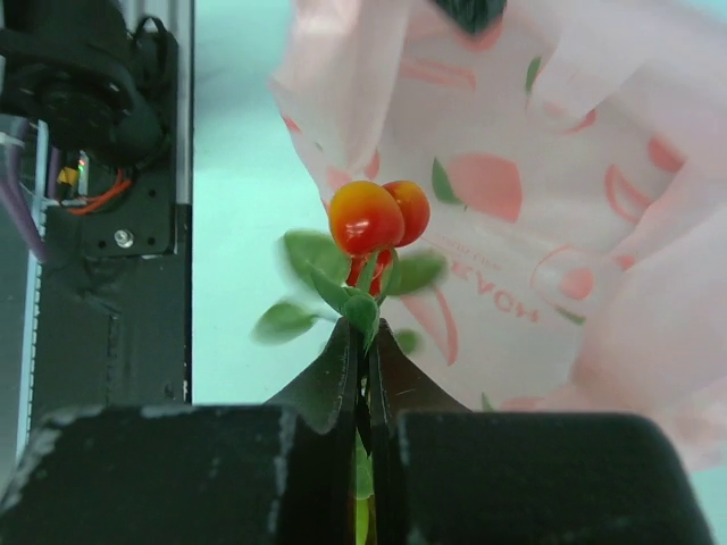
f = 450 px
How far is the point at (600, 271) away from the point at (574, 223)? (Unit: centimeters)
4.3
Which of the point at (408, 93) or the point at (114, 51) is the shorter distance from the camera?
point at (114, 51)
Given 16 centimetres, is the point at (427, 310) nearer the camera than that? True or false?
False.
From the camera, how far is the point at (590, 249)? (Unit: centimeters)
34.1
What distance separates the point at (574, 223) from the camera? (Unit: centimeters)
34.6
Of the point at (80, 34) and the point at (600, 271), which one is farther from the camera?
point at (600, 271)
